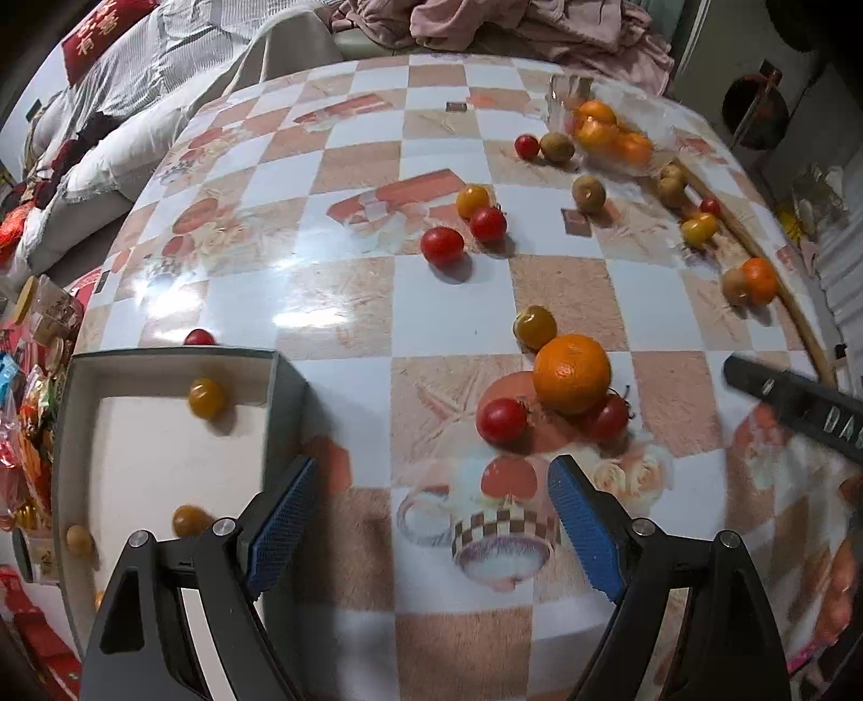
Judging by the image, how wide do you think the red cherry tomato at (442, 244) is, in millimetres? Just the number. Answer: 23
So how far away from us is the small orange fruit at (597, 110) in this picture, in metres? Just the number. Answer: 0.21
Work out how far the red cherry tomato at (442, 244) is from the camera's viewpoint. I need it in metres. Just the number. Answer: 0.17
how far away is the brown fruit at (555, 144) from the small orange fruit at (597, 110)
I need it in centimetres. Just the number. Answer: 8
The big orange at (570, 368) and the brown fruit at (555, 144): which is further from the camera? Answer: brown fruit
